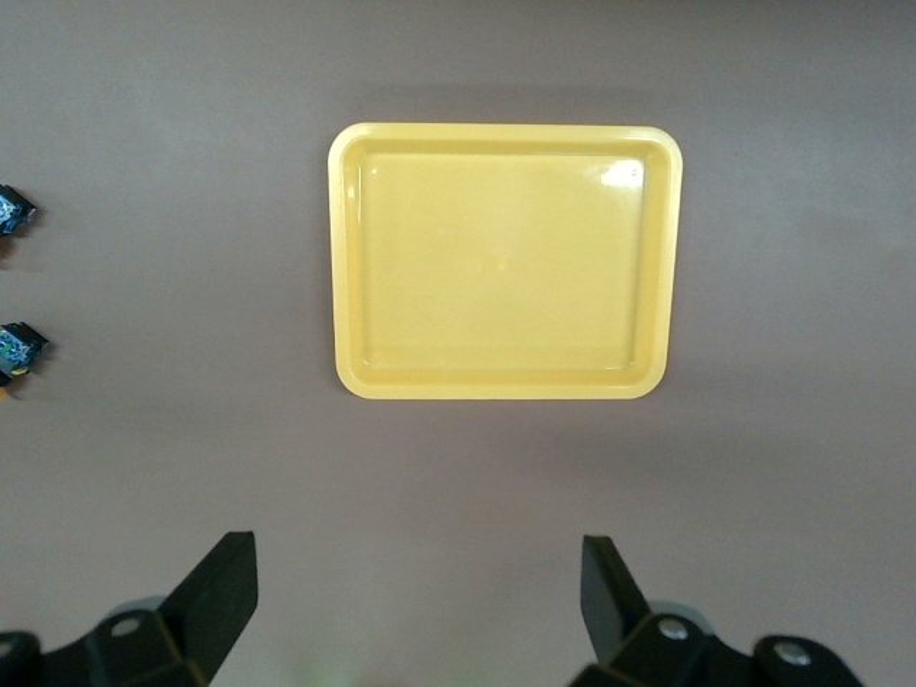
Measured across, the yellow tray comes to 33.3 cm.
